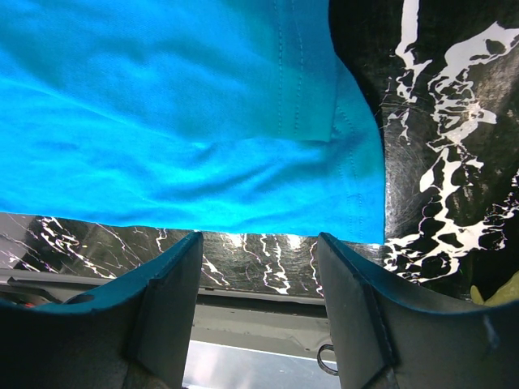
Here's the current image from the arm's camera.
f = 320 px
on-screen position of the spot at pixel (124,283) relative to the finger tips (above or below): below
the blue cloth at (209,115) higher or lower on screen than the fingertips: higher
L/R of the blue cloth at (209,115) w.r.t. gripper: left
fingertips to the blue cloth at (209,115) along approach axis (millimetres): 31
